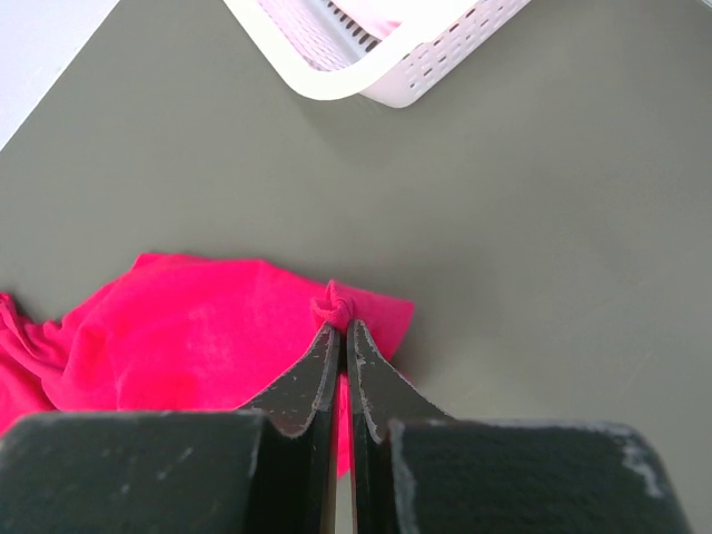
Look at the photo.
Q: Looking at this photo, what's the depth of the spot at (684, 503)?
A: 21.8 cm
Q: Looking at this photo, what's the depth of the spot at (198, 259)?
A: 36.6 cm
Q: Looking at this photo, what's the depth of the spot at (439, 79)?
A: 28.8 cm
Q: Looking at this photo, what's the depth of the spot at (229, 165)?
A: 36.8 cm
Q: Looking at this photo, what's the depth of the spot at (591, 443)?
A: 3.3 cm
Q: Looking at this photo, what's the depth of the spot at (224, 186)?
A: 36.7 cm
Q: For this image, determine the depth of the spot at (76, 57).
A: 48.0 cm
